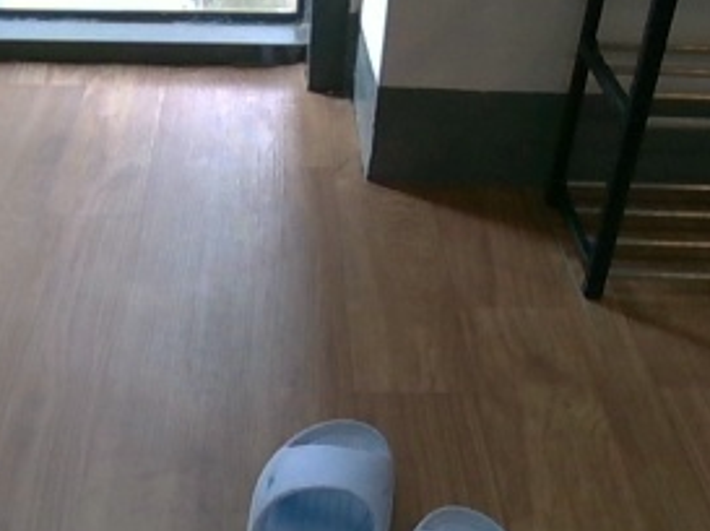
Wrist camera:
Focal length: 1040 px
Which of the spot at (420, 433) or the spot at (9, 279) is the shorter distance from the camera? -> the spot at (420, 433)
Which of the spot at (682, 321) or the spot at (526, 191) is the shorter distance from the camera? -> the spot at (682, 321)
Which of the spot at (128, 186) or the spot at (14, 318) is the shorter distance from the camera? -> the spot at (14, 318)
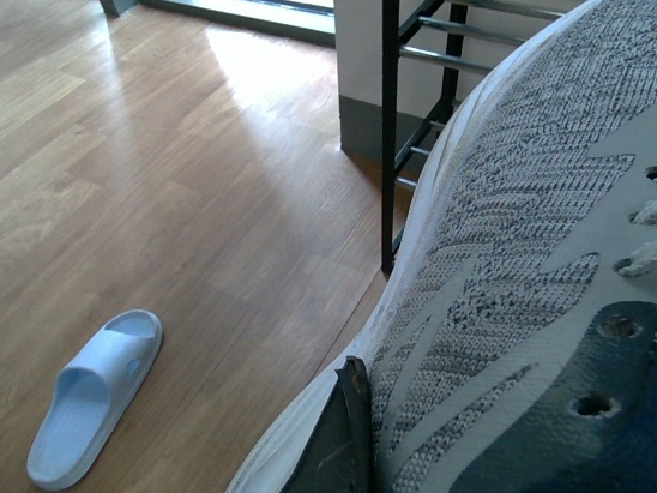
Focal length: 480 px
Which of the spot at (399, 438) or the spot at (251, 415) is the shorter distance from the camera? -> the spot at (399, 438)
Which of the spot at (602, 331) or the spot at (284, 235) is the shorter distance from the camera? -> the spot at (602, 331)
Which of the spot at (486, 352) or the spot at (62, 145) is the shorter distance from the camera? -> the spot at (486, 352)
